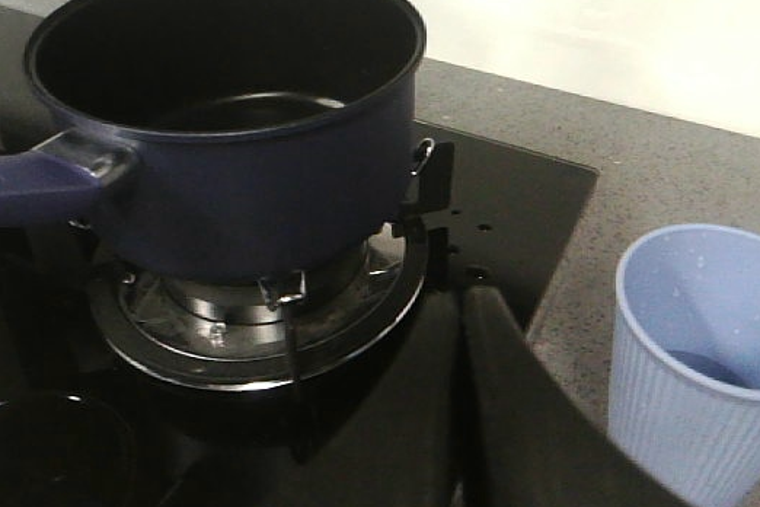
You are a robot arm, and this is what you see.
> If the gripper visits the pale blue ribbed cup and then comes home, is the homeward part of the trip rightward as seen from the wrist camera?
no
> Seen through the front of a slide of this image, which side holds the pale blue ribbed cup, left or right?
right
> In a left-right mirrored copy of this photo, which side shows the pot at (227, 99), right or left?
right
